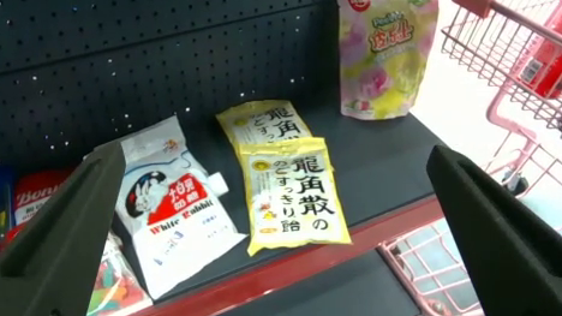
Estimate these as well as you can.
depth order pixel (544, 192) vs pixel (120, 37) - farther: pixel (544, 192)
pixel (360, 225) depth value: 54 cm
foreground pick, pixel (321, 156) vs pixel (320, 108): pixel (321, 156)
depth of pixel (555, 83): 59 cm
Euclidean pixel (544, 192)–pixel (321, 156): 114 cm
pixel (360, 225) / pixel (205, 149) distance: 26 cm
